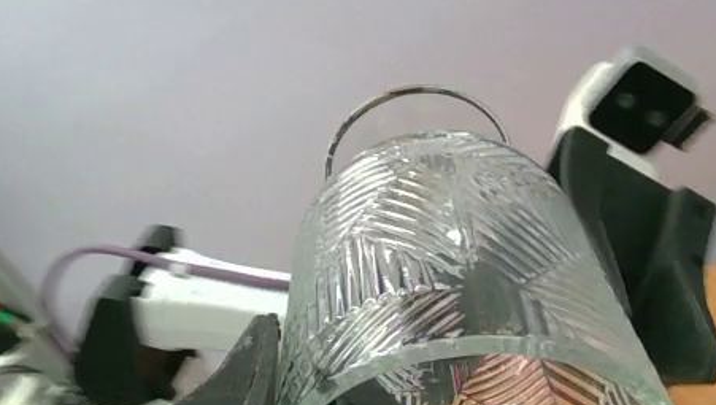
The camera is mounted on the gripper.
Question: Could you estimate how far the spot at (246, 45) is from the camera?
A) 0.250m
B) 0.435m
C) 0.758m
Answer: C

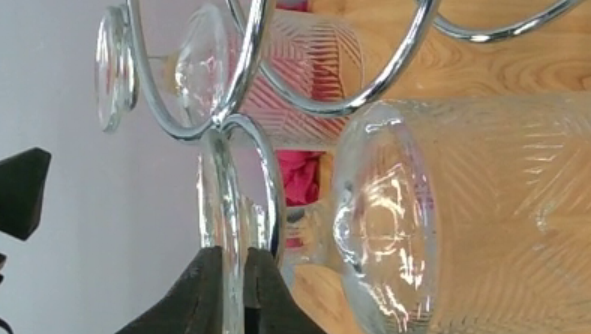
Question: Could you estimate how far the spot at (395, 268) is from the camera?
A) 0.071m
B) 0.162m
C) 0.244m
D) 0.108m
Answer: B

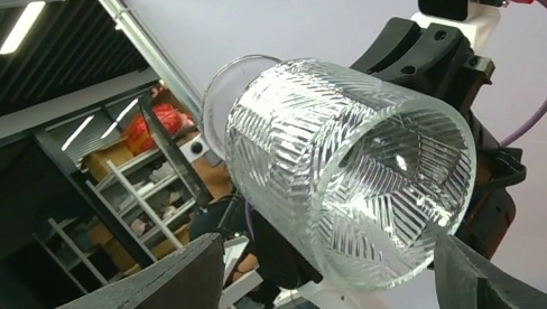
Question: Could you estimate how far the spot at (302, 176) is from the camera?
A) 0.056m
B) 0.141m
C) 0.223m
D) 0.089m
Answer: B

